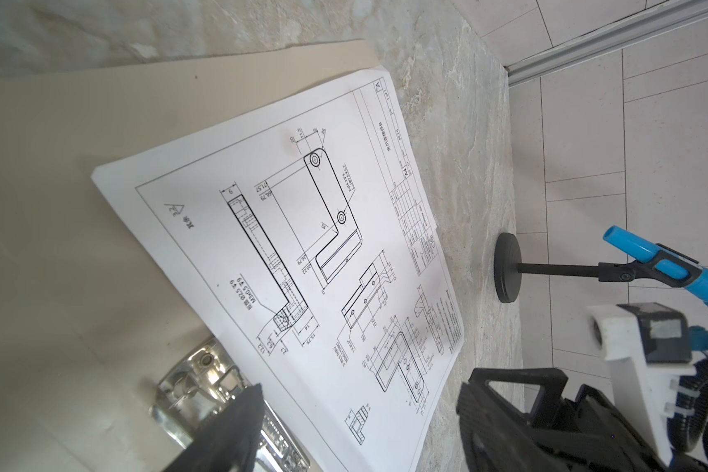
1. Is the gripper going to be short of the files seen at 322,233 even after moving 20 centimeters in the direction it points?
nope
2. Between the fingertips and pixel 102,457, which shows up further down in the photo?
pixel 102,457
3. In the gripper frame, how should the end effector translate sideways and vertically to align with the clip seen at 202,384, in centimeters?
7.1 left, 2.2 down
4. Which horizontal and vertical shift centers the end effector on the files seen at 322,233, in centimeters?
2.4 left, 1.1 up
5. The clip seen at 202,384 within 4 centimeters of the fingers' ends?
nope
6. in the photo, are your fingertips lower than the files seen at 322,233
yep
